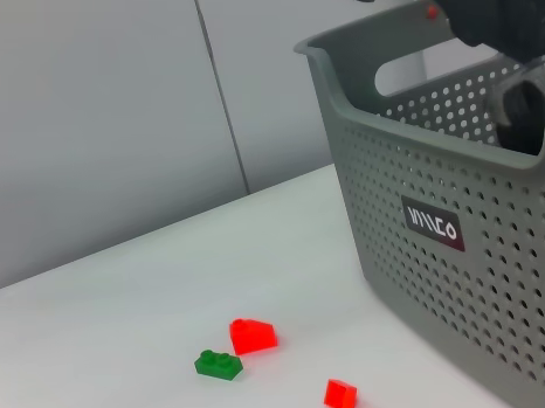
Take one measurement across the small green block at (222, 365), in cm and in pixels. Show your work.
Actual size ≈ 3.4 cm
Edge pixels: (197, 360), (241, 369)
Size in pixels = √((241 - 197)² + (369 - 360)²) = 45 px
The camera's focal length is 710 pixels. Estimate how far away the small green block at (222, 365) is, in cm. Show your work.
Distance from the camera = focal length · actual size / size in pixels = 710 · 3.4 / 45 = 53.6 cm
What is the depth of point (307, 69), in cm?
85.9
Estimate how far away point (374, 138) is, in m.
0.431
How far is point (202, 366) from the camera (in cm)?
51.8
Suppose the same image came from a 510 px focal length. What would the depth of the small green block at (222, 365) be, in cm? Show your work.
Distance from the camera = focal length · actual size / size in pixels = 510 · 3.4 / 45 = 38.5 cm
